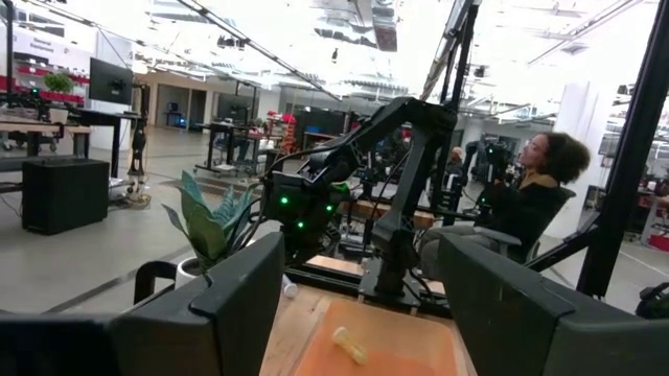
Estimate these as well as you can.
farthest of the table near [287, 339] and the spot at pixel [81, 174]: The spot at pixel [81, 174].
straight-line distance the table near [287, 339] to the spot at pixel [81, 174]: 3.42 meters.
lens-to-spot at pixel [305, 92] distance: 5.43 meters.
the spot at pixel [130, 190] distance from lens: 4.04 meters.
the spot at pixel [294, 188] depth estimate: 0.56 meters.
